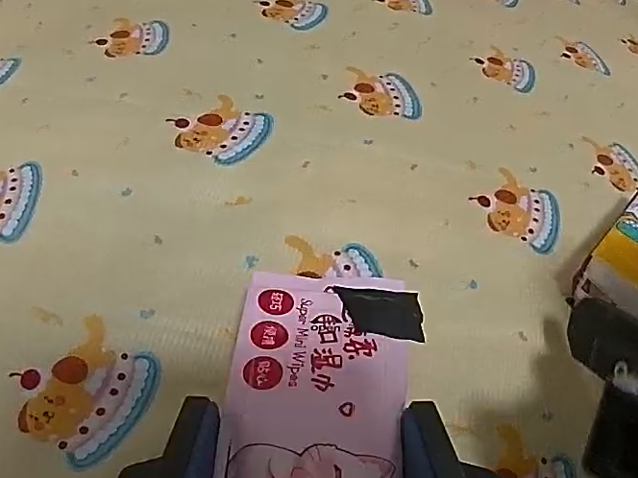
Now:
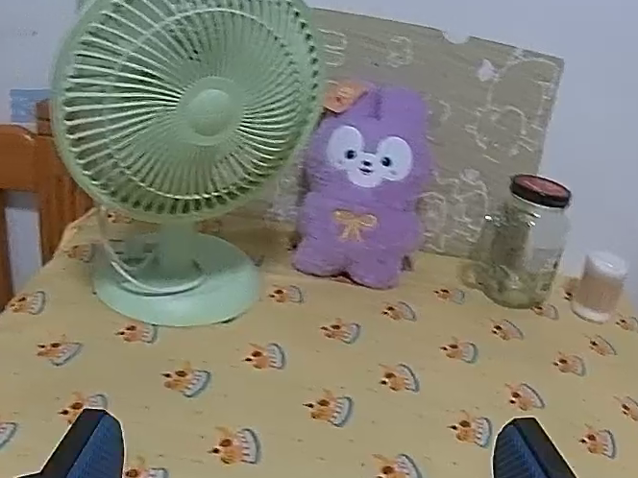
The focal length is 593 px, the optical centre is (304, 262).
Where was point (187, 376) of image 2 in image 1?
[294, 6]
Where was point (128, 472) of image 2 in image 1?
[203, 118]
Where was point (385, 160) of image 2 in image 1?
out of view
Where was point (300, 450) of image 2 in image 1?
[478, 112]
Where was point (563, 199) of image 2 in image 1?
out of view
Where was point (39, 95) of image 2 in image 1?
out of view
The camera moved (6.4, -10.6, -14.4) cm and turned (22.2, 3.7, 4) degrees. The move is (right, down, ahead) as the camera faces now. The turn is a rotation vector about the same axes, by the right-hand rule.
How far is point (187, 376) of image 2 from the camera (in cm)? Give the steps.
Match in image 1: (294, 6)
Lens distortion: too large to triangulate
Depth ≈ 47.1 cm
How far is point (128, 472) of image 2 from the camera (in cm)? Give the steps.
Match in image 1: (203, 118)
Lens distortion: too large to triangulate
Depth ≈ 36.8 cm
